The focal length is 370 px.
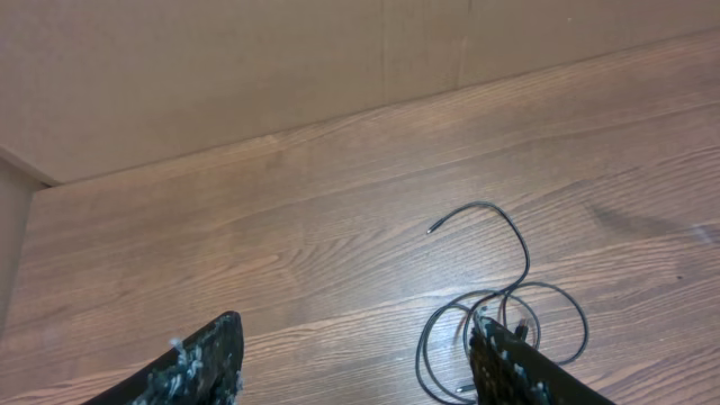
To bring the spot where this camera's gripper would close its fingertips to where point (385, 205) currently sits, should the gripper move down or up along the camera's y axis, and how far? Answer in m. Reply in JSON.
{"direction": "up", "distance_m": 0.030}

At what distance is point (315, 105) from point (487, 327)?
660mm

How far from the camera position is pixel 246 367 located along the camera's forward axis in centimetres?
54.4

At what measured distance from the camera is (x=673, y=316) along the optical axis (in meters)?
0.52

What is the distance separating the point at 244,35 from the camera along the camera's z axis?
1.775 ft

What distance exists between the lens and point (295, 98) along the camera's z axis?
67.0 cm

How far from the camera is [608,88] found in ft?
2.32

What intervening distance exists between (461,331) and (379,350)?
0.408ft

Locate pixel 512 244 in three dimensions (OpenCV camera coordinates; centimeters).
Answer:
(24.4, 6.7, 58.9)

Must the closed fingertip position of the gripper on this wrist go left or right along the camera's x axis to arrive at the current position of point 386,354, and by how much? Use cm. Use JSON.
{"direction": "right", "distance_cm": 3.8}

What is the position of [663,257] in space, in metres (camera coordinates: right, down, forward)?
(0.465, 0.083, 0.557)

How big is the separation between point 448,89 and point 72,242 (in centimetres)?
77.2

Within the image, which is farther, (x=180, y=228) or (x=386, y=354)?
(x=180, y=228)

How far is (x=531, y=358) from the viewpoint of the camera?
6.9 cm

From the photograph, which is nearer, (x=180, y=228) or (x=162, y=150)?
(x=180, y=228)

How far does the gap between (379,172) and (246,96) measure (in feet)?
0.89

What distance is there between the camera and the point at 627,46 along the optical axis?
2.421ft

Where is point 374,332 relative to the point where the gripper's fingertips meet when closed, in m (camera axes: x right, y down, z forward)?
(0.020, 0.160, 0.454)

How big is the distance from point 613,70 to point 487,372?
854 mm

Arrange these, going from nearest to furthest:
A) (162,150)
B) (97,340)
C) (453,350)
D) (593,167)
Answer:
(453,350), (97,340), (593,167), (162,150)

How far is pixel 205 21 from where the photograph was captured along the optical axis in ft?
1.68

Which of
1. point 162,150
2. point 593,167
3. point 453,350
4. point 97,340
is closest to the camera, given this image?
point 453,350

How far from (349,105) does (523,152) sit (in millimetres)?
338

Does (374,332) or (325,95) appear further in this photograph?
(325,95)

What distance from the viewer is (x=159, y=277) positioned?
2.037 ft

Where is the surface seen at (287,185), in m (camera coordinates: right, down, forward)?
(-0.136, -0.033, 0.678)

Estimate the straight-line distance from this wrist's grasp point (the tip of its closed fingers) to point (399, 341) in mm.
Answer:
480
